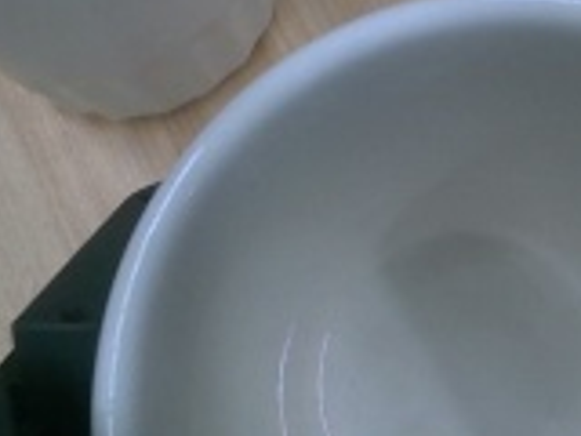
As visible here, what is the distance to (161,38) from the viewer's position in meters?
0.131

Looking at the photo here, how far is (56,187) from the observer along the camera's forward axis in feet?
0.547

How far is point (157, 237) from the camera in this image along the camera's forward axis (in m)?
0.074

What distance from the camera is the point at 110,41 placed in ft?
0.413

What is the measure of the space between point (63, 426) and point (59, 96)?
0.087 m

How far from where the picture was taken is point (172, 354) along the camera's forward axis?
78 millimetres

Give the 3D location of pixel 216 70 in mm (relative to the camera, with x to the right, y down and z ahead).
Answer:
(-14, -28, 154)

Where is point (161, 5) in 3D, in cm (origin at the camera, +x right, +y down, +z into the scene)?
(-1.9, -3.2, 12.2)

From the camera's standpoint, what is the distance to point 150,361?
7.5 cm

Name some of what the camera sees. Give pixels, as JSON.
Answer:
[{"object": "small white cup", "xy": [528, 328]}]

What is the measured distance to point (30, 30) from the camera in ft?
0.389

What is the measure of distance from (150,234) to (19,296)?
98 mm

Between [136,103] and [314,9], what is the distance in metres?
0.043

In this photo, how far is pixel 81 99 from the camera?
152 millimetres
